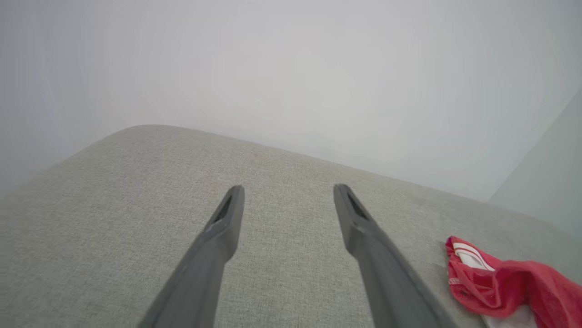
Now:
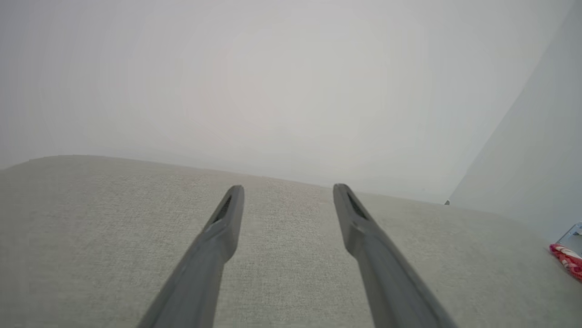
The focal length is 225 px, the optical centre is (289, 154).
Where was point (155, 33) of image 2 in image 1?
[235, 30]
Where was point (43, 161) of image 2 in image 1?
[149, 127]
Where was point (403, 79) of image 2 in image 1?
[450, 77]
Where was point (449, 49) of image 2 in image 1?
[499, 50]
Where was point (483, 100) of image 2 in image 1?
[532, 102]
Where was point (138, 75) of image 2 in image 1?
[218, 65]
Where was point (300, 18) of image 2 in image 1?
[356, 20]
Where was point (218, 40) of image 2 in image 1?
[284, 37]
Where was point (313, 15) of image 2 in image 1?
[368, 16]
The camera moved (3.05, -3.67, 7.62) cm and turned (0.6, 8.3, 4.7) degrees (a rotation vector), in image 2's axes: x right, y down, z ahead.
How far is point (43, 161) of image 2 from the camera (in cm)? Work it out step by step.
Match in image 1: (149, 127)
Lens distortion: too large to triangulate
Depth ≈ 33.1 cm
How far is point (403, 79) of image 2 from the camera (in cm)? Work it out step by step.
Match in image 1: (450, 77)
Lens distortion: small
Corrected for the turn = (450, 77) rotated by (-0.6, -8.3, -4.7) degrees = (399, 75)
Disparity in x = 399 - 403 = -4 px, too small to triangulate
Depth ≈ 52.2 cm
